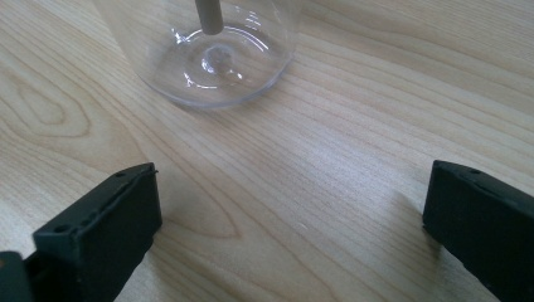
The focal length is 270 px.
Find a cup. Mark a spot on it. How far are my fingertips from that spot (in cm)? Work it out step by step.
Where the fingertips would meet: pixel (287, 171), depth ≈ 11.2 cm
Cup: pixel (208, 48), depth ≈ 13.6 cm
Ahead = object depth - fingertip depth = 13.6 - 11.2 = 2.4 cm
Right of the fingertips ≈ -3.8 cm
Down from the fingertips ≈ -6.0 cm
Straight-line distance = √(ahead² + right² + down²) = √(2.4² + (-3.8)² + (-6.0)²) = 7.5 cm
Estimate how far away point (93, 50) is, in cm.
13.6
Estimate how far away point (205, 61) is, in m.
0.132
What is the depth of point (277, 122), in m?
0.116
